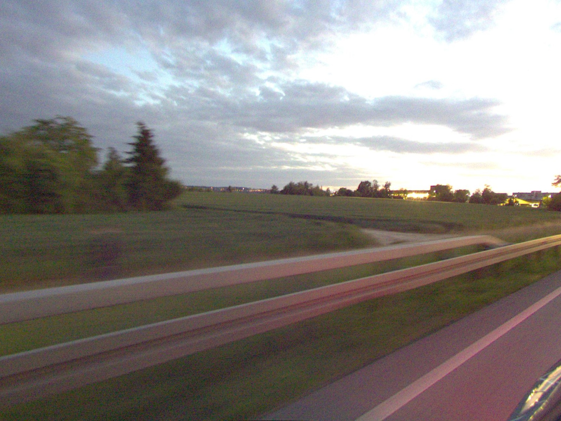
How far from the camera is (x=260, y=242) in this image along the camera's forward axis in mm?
14976

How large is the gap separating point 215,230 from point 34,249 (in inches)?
318

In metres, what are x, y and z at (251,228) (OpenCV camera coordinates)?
(-1.56, 0.93, 18.65)

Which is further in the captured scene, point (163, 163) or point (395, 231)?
point (163, 163)

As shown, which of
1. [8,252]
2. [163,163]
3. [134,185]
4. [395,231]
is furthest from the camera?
[163,163]

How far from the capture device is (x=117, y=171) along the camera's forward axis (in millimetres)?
34446

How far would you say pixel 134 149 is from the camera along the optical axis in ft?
126

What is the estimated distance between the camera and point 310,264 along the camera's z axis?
9757 mm

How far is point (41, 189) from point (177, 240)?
21.6 meters

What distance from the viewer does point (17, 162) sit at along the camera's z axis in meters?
26.8

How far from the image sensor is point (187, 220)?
23.8 m

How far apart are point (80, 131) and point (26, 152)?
19022mm

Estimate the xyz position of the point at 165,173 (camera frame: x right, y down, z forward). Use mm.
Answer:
(-12405, -3834, 37181)

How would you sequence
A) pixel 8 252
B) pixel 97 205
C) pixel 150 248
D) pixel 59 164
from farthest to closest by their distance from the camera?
pixel 97 205
pixel 59 164
pixel 150 248
pixel 8 252

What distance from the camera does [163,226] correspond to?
19221 mm

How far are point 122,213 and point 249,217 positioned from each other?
10.8 meters

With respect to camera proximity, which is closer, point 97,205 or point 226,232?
point 226,232

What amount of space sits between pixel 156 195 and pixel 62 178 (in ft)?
29.2

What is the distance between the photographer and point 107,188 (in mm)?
33499

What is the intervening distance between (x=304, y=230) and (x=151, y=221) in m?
10.5

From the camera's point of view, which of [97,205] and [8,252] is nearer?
[8,252]

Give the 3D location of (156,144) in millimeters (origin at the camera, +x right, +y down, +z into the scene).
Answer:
(-13666, -6978, 37803)

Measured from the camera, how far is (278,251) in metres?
14.9
